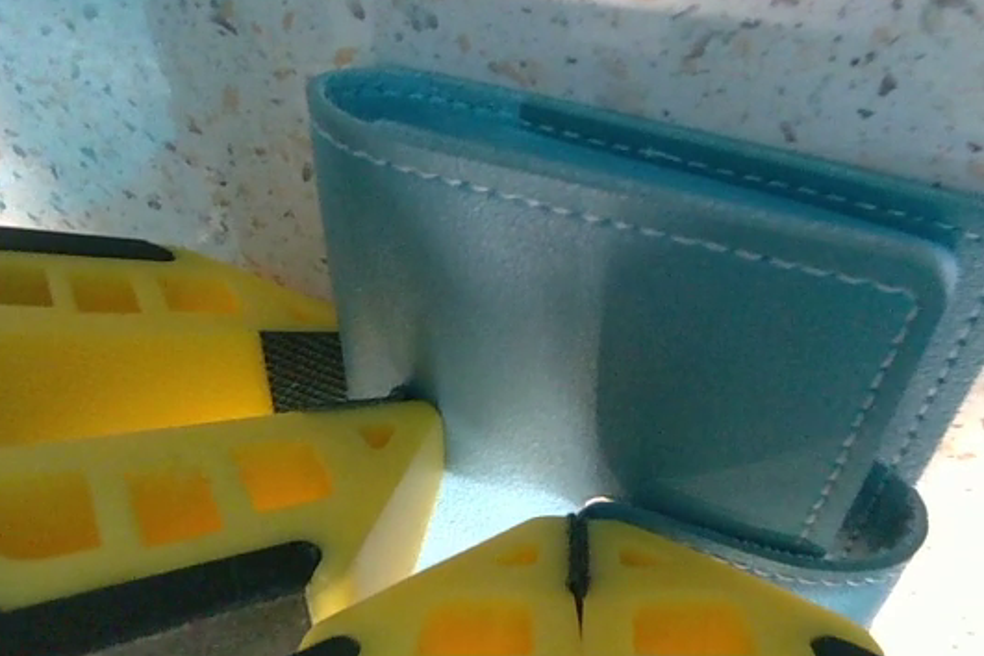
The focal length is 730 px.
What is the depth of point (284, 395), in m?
0.11
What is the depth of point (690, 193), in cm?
7.2
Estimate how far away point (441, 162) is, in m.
0.08
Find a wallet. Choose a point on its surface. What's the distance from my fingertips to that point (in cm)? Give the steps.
Where the fingertips would meet: at (582, 556), depth ≈ 9.3 cm
Wallet: at (714, 343), depth ≈ 7.8 cm
Ahead = object depth − fingertip depth = 7.8 − 9.3 = -1.5 cm
Right of the fingertips ≈ 1.4 cm
Down from the fingertips ≈ -2.9 cm
Straight-line distance = √(ahead² + right² + down²) = √((-1.5)² + 1.4² + (-2.9)²) = 3.6 cm
